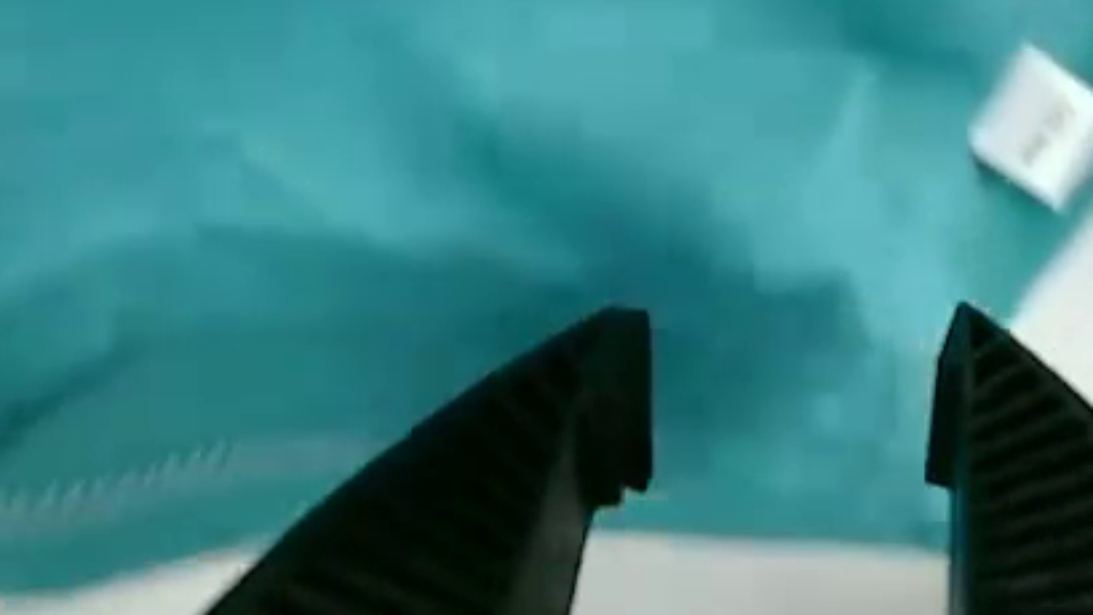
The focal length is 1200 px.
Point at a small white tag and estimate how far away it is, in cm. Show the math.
Location: (1046, 127)
Opposite edges: (1008, 182), (1077, 78)
Apparent span = √((1077 − 1008)² + (182 − 78)²) = 125 px
Actual span ≈ 1.7 cm
Depth = focal length × actual span ÷ apparent span = 1200 × 1.7 ÷ 125 = 16.3 cm
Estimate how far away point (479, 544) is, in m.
0.10
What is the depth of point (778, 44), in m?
0.15
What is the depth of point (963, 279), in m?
0.17
